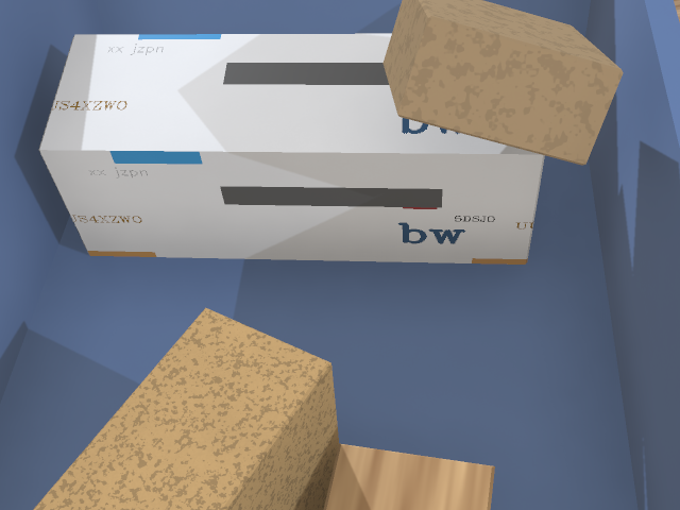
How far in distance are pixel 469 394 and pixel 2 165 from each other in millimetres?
202

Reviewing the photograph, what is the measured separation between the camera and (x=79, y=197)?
40.7 cm

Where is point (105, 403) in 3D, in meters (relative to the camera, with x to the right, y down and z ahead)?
(-0.092, 0.058, 0.388)

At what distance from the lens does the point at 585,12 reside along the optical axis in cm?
47.7

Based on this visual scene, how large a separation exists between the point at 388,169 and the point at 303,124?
3.7cm

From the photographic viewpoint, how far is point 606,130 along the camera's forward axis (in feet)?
1.390

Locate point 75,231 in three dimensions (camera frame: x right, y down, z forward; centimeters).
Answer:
(-12.1, -1.1, 45.5)

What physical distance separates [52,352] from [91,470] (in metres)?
0.136

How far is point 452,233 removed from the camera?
41.1 cm

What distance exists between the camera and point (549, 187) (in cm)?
45.8

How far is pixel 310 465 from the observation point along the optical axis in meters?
0.319

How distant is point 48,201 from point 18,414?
0.099 m

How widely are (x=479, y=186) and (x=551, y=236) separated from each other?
0.223ft

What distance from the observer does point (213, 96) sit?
394 mm

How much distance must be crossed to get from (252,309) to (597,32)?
19.9 cm

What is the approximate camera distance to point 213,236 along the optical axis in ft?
1.393

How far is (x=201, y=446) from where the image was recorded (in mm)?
285

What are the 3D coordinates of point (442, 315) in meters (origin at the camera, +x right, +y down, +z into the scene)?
(0.042, 0.025, 0.410)
